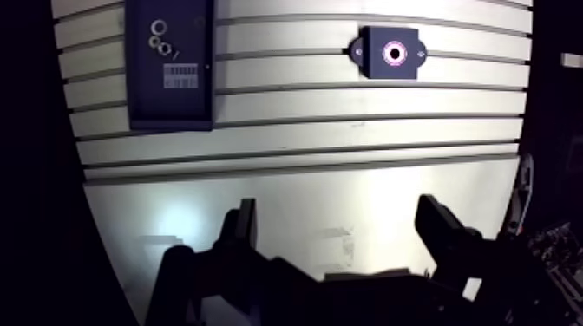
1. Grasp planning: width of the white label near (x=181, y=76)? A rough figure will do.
approximately 3cm
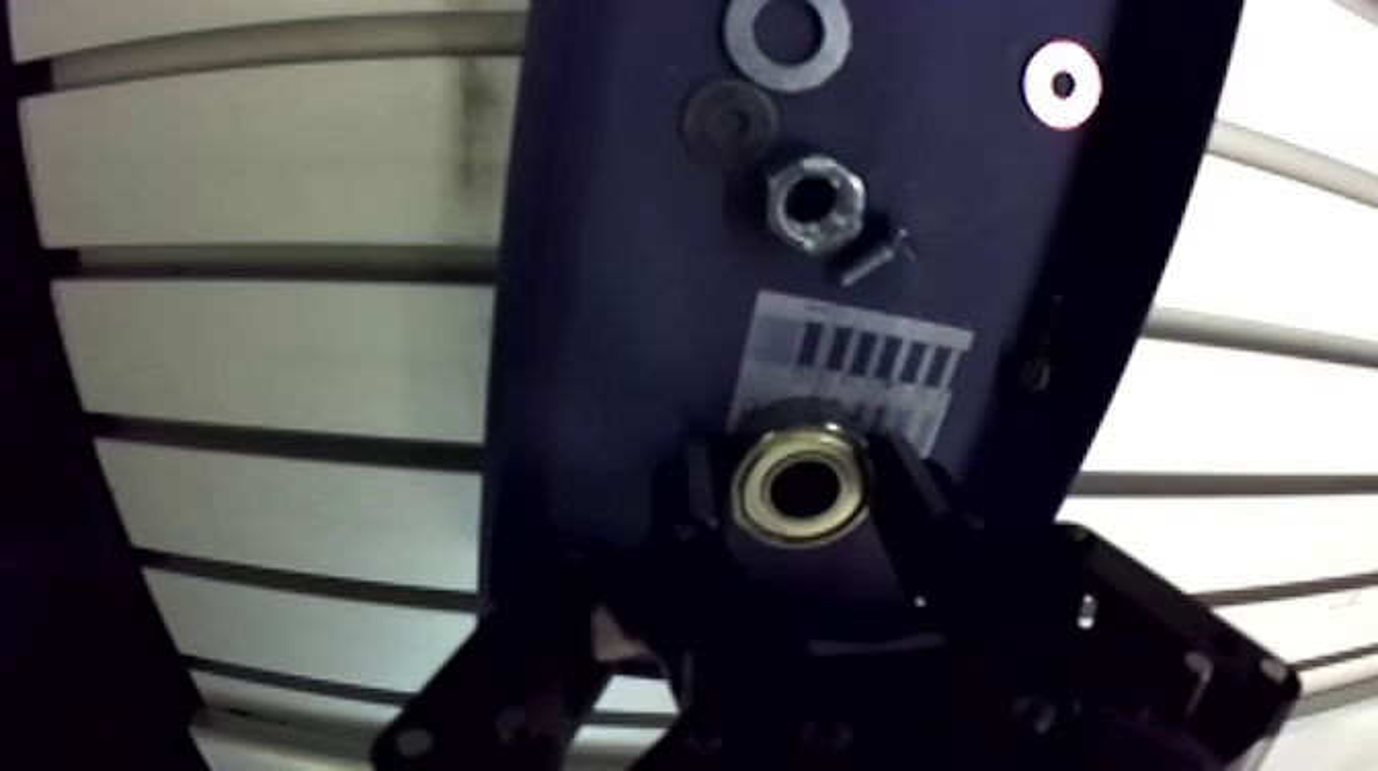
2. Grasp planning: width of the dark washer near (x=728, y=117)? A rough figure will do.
approximately 2cm
